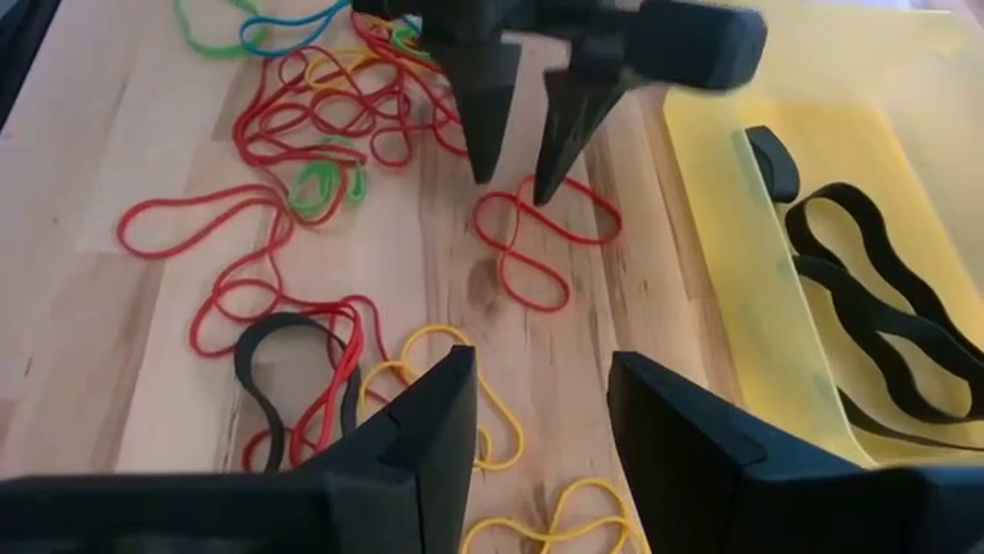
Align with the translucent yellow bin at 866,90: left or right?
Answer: right
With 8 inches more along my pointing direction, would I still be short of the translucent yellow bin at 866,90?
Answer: yes
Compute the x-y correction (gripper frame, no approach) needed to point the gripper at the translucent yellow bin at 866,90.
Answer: 9.5 inches to the right, 2.3 inches up
